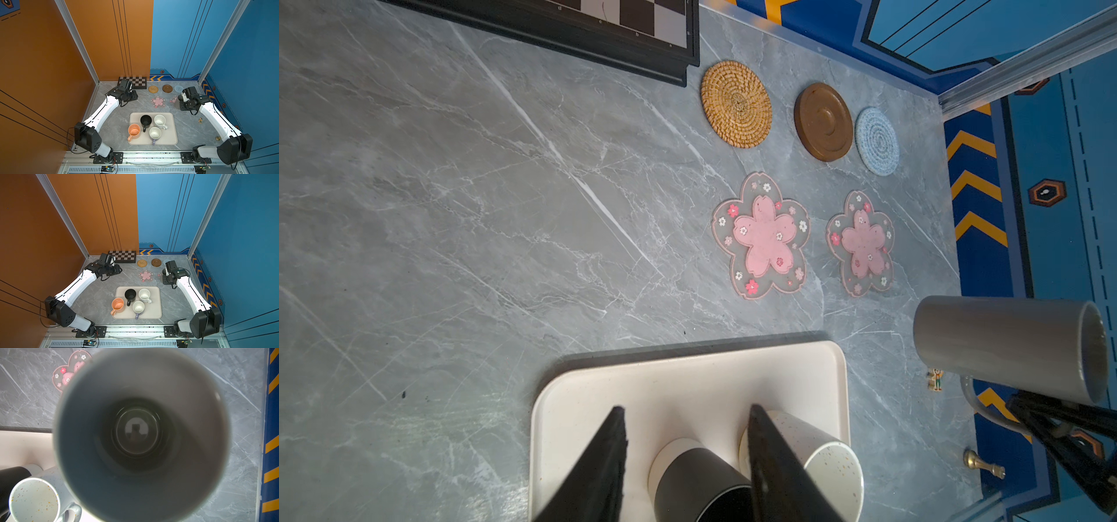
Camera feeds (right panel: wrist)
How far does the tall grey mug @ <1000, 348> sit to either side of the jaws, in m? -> Roughly 0.284 metres to the right.
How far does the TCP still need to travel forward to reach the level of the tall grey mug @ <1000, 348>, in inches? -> Roughly 5.4 inches.
